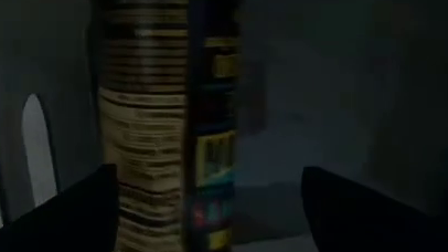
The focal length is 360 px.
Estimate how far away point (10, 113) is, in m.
0.15
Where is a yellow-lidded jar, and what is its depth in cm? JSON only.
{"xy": [162, 136], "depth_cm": 10.6}
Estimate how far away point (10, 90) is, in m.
0.15
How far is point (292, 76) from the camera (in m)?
0.16
